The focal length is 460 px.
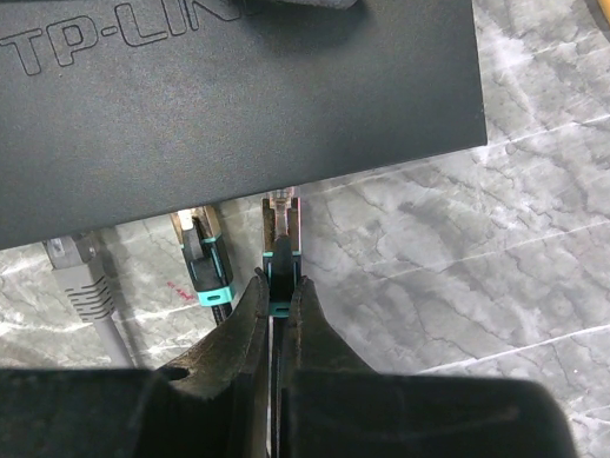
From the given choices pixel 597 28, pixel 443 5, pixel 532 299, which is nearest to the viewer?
pixel 443 5

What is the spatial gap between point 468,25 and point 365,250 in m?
0.075

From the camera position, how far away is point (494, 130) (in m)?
0.143

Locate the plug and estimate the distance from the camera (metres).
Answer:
(283,220), 0.137 metres

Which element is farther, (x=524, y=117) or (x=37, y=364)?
(x=37, y=364)

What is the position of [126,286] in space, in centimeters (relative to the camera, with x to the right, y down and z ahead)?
(-6.5, 2.1, 16.7)

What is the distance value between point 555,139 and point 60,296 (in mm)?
178

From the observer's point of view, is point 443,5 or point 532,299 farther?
point 532,299

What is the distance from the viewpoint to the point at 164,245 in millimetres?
161

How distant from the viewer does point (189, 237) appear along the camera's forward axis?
13.9cm

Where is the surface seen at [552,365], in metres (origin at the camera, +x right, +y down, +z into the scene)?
(0.090, 0.050, 0.168)

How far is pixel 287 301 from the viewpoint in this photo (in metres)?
0.118

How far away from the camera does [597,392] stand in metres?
0.170

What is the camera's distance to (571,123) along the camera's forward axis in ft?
0.463

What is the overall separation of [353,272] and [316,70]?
2.83 inches

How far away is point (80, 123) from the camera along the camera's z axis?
12.3 centimetres

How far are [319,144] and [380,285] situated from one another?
0.202ft

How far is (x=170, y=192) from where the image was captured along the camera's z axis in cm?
12.8
